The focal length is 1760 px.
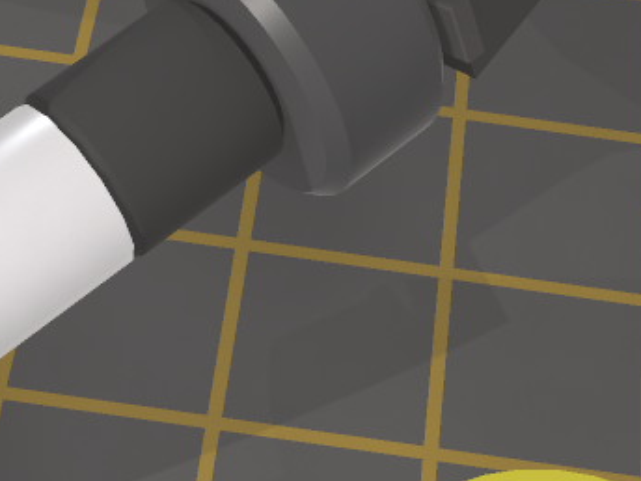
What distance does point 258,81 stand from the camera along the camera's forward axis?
404 millimetres

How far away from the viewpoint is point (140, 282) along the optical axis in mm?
468

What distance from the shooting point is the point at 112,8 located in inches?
20.54

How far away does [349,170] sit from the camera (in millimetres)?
414

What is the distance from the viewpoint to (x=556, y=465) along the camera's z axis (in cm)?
44.8
